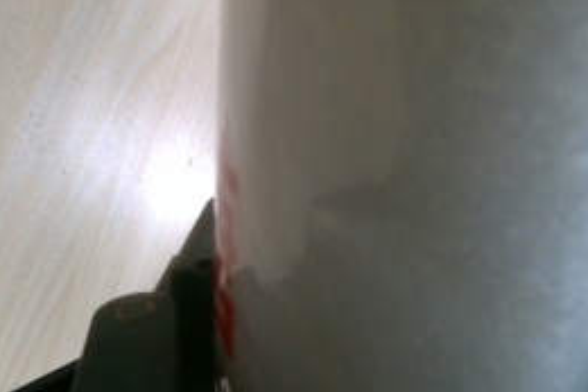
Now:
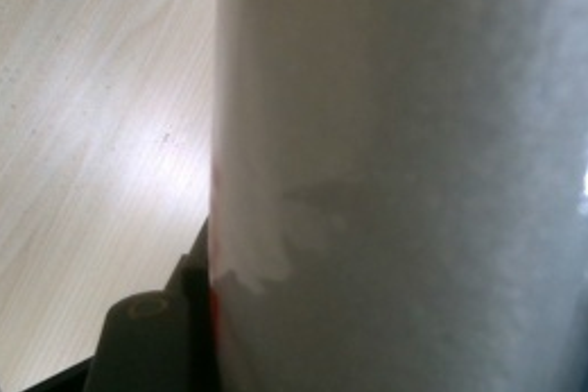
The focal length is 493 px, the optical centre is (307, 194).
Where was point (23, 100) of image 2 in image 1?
[50, 143]
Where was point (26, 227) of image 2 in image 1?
[66, 267]
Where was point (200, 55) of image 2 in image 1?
[214, 77]
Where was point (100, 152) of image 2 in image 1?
[129, 185]
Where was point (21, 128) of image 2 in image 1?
[51, 169]
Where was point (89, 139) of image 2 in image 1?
[117, 173]
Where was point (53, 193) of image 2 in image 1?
[88, 230]
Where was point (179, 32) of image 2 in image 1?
[192, 57]
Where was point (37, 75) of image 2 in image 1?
[60, 117]
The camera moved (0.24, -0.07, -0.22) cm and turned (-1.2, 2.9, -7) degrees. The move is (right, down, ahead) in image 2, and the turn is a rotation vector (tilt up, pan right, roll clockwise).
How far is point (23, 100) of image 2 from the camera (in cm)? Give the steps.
Same point in image 1: (50, 143)
Lens distortion: small
Corrected for the turn = (50, 143) rotated by (1.2, -2.9, 7) degrees = (26, 97)
Shift in x = 26 - 23 = 3 px, too small to triangulate
Depth ≈ 19.1 cm
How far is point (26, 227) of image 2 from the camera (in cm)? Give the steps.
Same point in image 1: (66, 267)
Lens distortion: small
Corrected for the turn = (66, 267) rotated by (1.2, -2.9, 7) degrees = (28, 226)
Shift in x = 28 - 26 = 2 px, too small to triangulate
Depth ≈ 22.2 cm
